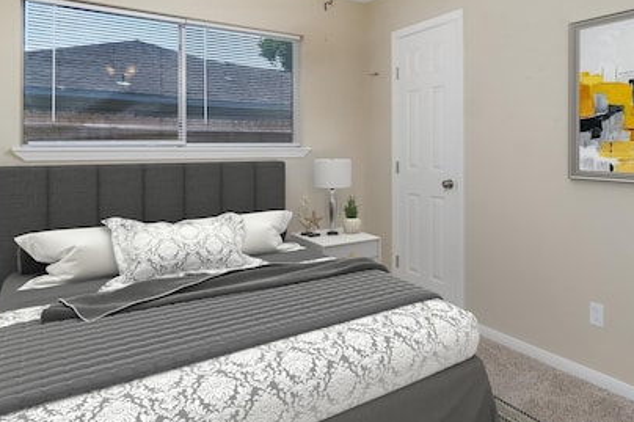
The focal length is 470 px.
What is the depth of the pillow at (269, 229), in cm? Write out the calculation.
Edges: (241, 216), (292, 216)
True size ≈ 32.8 cm
Size in the image = 292 - 241 = 51 px
Depth = focal length × true size / size in the image = 470 × 32.8 / 51 = 302.3 cm
